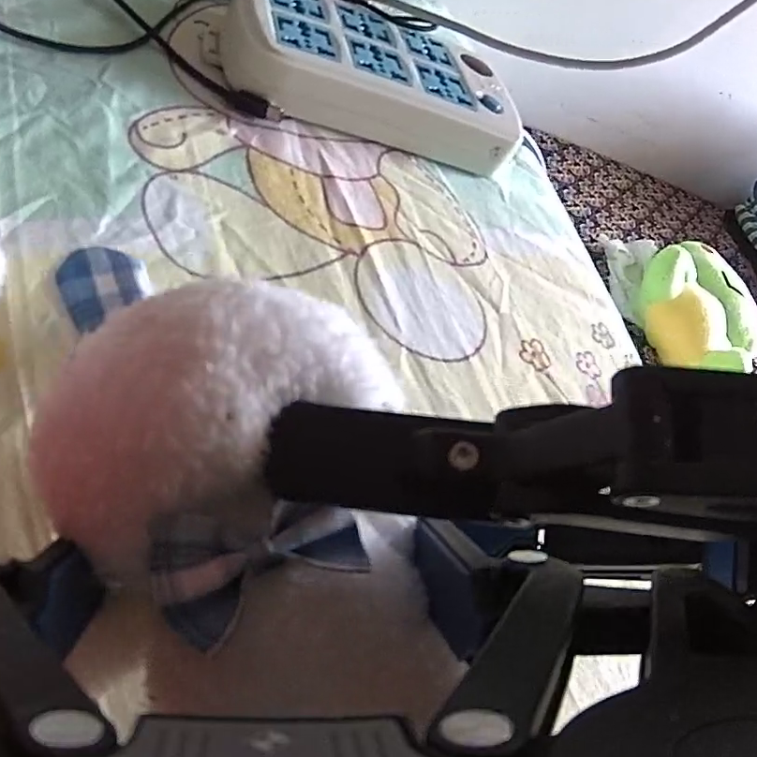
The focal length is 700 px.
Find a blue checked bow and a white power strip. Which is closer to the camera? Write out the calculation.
Blue checked bow: at (199, 568), depth ≈ 11.5 cm
White power strip: at (324, 60), depth ≈ 31.0 cm
Comparison: 11.5 < 31.0
Answer: blue checked bow
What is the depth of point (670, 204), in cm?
82.5
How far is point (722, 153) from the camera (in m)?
0.826
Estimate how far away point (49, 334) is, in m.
0.212
